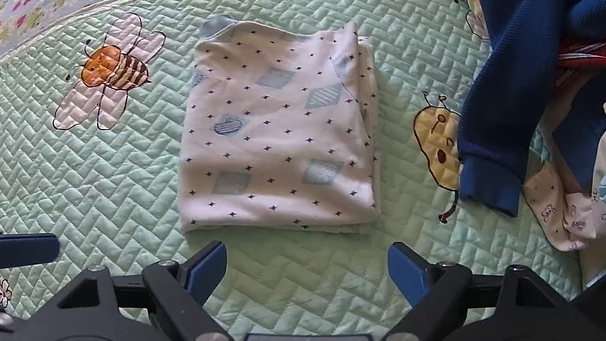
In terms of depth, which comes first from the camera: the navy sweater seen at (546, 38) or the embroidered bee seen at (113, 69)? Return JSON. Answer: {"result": "navy sweater"}
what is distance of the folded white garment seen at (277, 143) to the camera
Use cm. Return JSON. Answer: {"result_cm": 27.6}
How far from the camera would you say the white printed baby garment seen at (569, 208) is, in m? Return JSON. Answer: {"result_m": 0.267}
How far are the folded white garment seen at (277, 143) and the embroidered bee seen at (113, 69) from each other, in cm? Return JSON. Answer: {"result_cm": 25.0}
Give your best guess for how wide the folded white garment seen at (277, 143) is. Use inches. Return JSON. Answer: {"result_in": 6.9}
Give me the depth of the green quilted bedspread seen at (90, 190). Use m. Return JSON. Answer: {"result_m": 0.279}
